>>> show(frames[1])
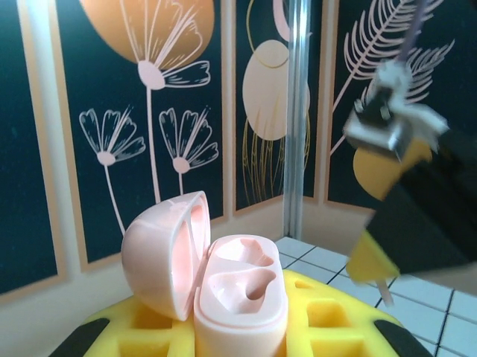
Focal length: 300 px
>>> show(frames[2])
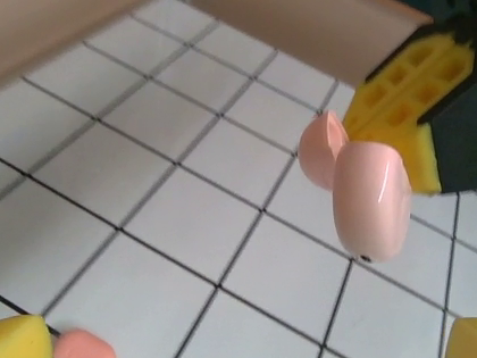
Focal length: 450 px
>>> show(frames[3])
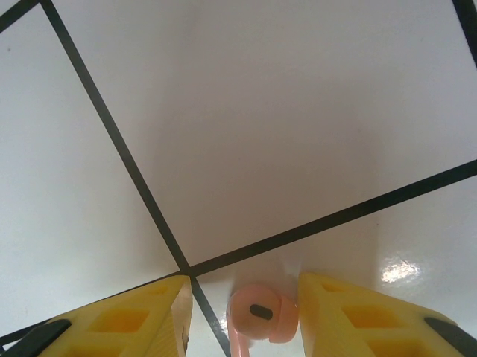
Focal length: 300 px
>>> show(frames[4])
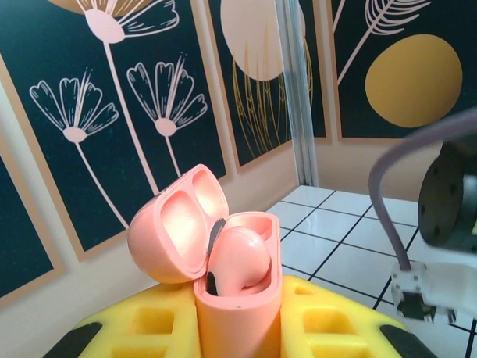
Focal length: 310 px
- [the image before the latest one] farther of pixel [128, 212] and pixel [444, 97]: Pixel [128, 212]
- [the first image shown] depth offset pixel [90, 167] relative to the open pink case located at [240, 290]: 0.37 meters
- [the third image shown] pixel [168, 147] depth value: 0.09 meters
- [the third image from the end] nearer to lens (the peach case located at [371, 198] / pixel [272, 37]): The peach case located at [371, 198]
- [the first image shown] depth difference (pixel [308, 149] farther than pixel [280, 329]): 0.77 meters
